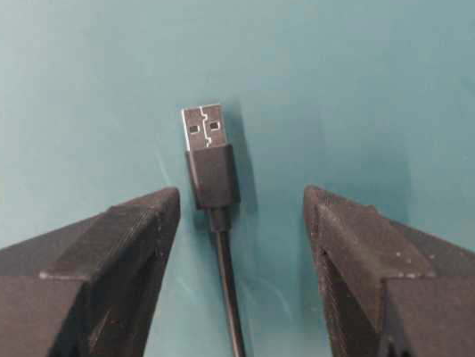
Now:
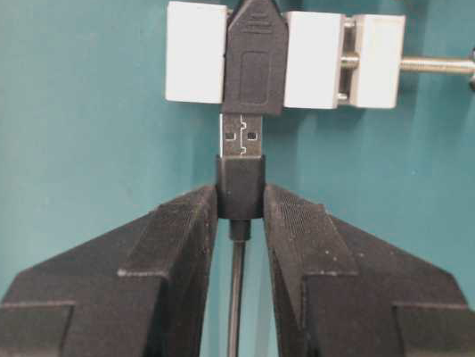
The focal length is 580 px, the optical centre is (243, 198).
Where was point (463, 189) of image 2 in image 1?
out of view
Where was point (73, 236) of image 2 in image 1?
out of view
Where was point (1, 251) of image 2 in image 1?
out of view
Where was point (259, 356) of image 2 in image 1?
out of view
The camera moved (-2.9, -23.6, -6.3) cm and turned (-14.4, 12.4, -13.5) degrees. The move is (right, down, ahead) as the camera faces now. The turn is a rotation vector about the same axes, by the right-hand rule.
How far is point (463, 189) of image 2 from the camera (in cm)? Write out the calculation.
Match in image 1: out of view, so can't triangulate
Depth by eye ~ 21.4 cm
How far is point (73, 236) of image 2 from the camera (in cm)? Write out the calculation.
Match in image 1: out of view, so can't triangulate
Depth by eye ~ 19.3 cm
